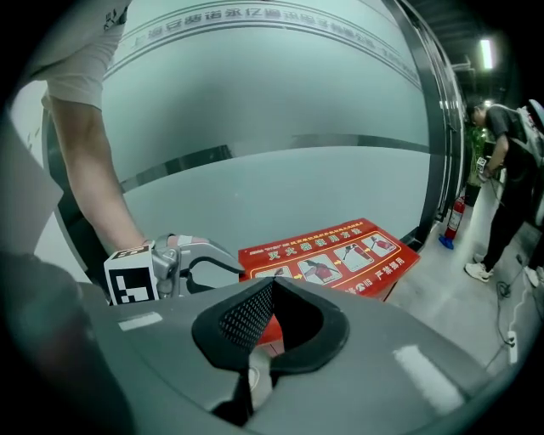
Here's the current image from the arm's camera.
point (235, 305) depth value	0.063m
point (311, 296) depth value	0.072m
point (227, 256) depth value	0.191m
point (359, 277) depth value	0.168m
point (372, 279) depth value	0.159m
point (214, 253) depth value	0.180m
